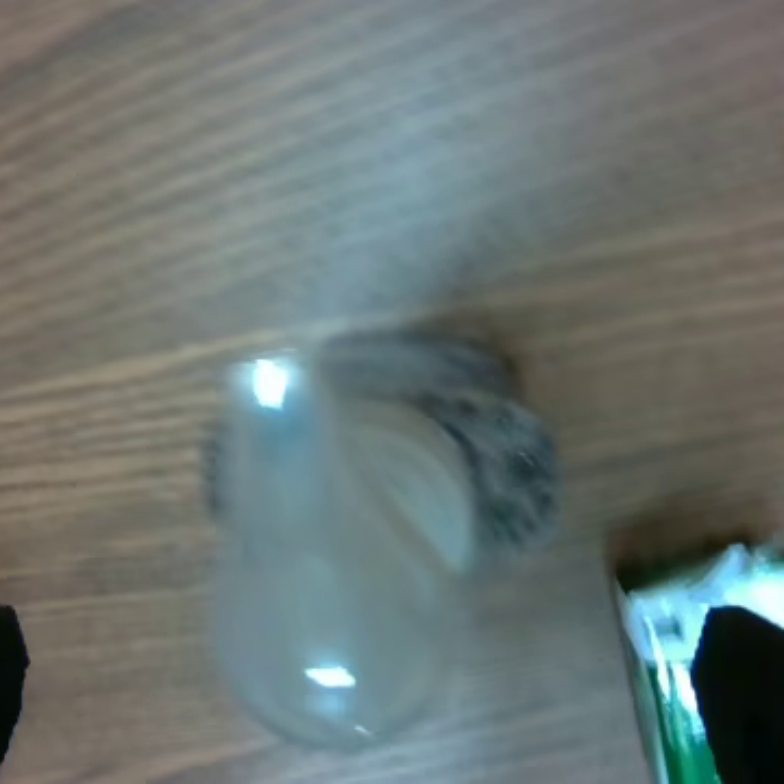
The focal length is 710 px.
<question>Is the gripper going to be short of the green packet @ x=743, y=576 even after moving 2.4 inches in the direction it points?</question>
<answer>yes</answer>
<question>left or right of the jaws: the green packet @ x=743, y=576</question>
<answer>The green packet @ x=743, y=576 lies to the gripper's right.</answer>
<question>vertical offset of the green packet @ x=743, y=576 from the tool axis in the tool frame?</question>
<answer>Go 3.0 inches down.</answer>
